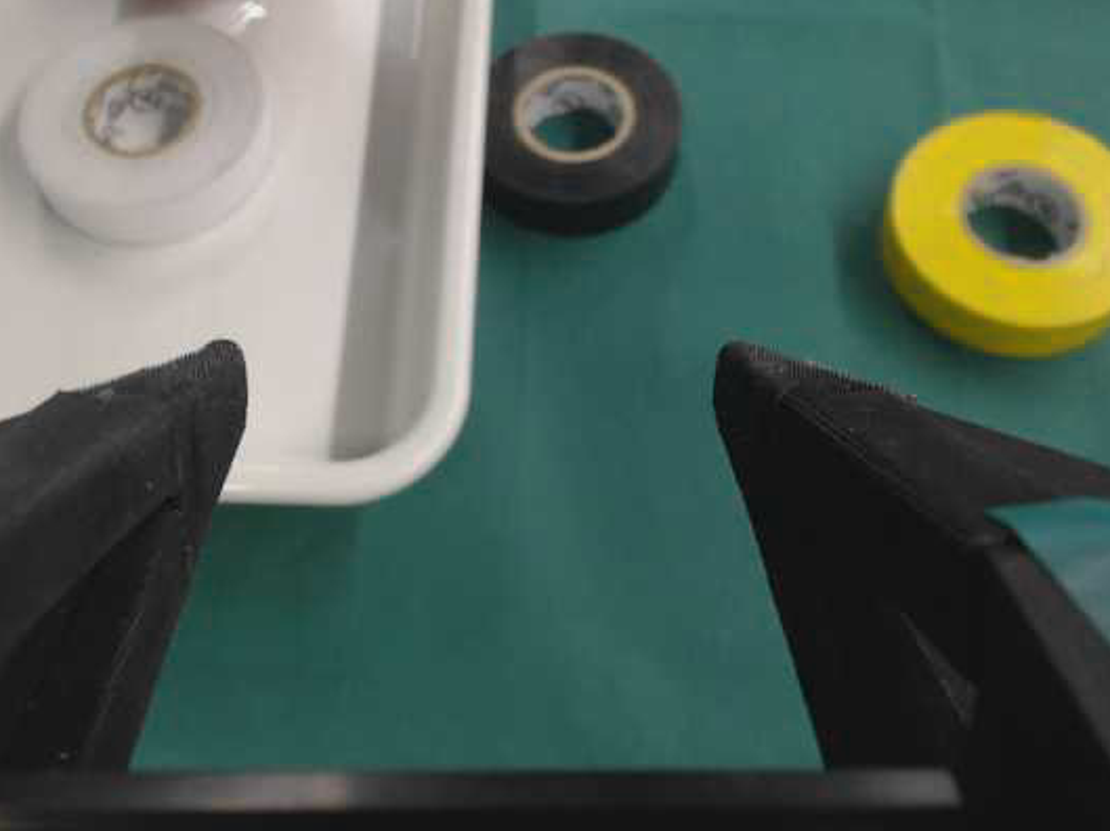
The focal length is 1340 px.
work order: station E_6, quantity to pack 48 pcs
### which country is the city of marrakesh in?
morocco

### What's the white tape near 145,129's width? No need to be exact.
7 centimeters

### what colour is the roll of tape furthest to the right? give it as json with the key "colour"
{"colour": "yellow"}

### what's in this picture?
an open black gripper is over a green surface with a few rolls of tape, one of them sitting in a white tray.

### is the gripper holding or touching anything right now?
no, its jaws are open and there's nothing between them.

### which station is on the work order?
E_6

